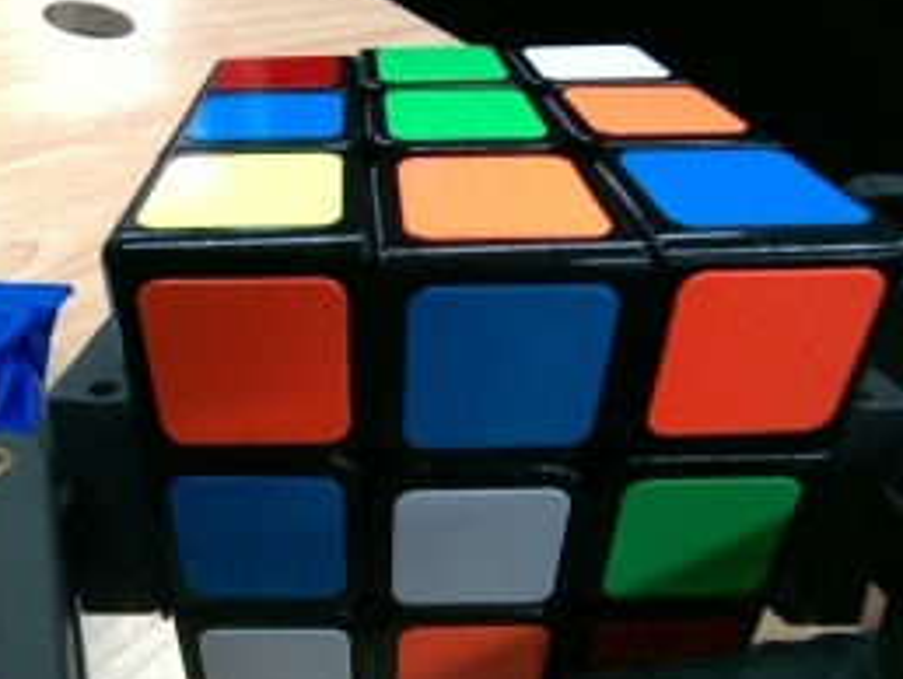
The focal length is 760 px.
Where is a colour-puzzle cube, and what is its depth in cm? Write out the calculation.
Location: (502, 292)
Endpoints: (130, 389), (858, 369)
Size in the image = √((858 - 130)² + (389 - 369)²) = 728 px
Actual size ≈ 6.1 cm
Depth = focal length · actual size / size in the image = 760 · 6.1 / 728 = 6.4 cm
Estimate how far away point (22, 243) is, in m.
0.272
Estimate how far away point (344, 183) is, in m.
0.066
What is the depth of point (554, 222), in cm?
6.1
